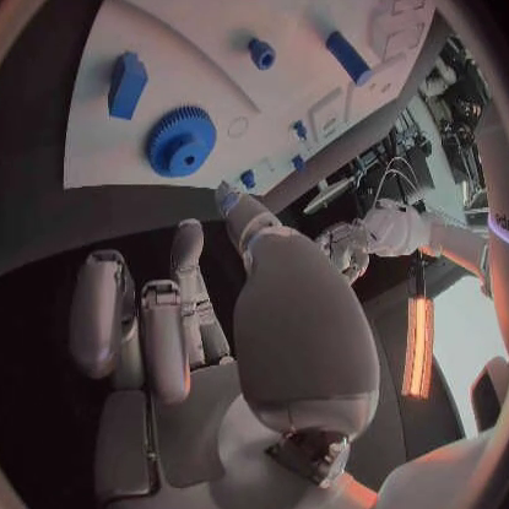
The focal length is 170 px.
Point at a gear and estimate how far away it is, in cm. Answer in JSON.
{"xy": [180, 140], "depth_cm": 10.6}
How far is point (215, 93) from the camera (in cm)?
10.0
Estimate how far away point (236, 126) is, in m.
0.145
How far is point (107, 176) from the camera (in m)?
0.107
